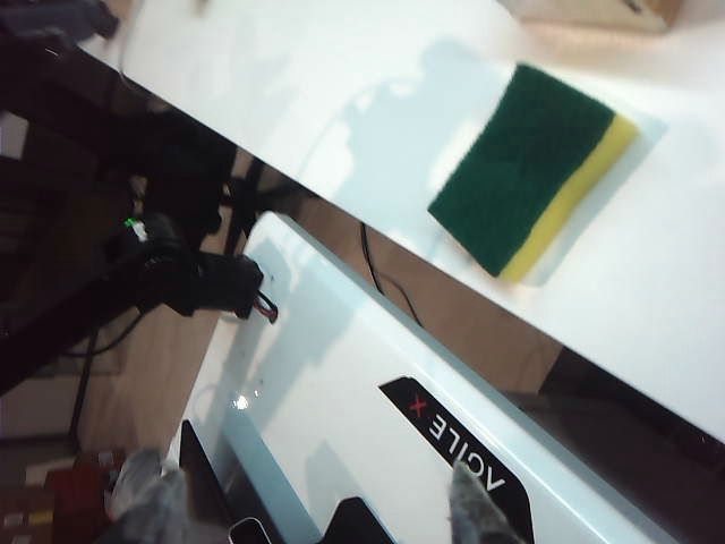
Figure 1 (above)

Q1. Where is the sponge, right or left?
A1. Right.

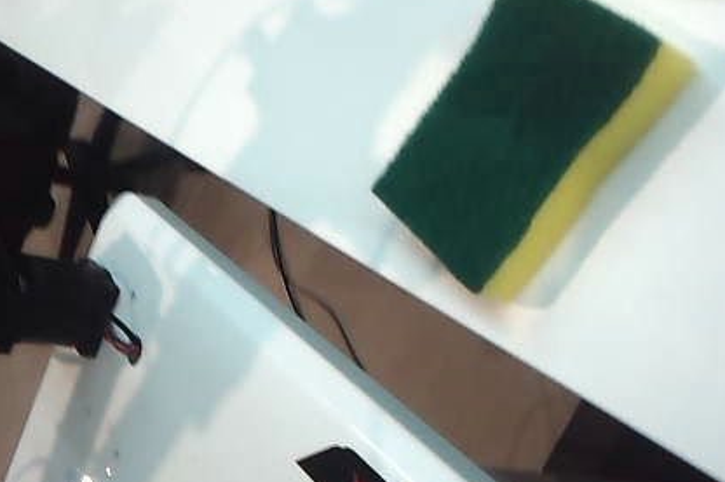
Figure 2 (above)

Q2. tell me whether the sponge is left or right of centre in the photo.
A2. Right.

